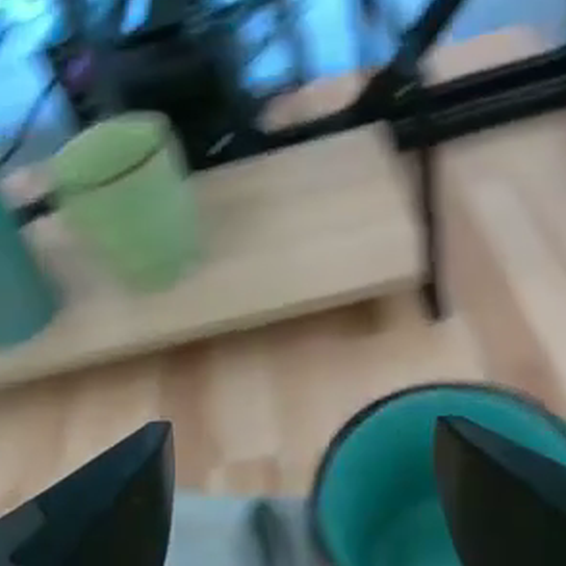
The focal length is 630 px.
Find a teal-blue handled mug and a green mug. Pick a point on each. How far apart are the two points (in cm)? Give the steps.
Teal-blue handled mug: at (384, 543), depth ≈ 32.1 cm
Green mug: at (124, 195), depth ≈ 39.3 cm
Offset in the image plane ≈ 24.5 cm
Depth offset = 39.3 − 32.1 = 7.2 cm
Distance = √(offset in the image plane² + depth offset²) = √(24.5² + 7.2²) = 25.5 cm
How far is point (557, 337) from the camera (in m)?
0.389
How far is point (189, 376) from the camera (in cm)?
45.8
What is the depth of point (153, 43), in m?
0.496
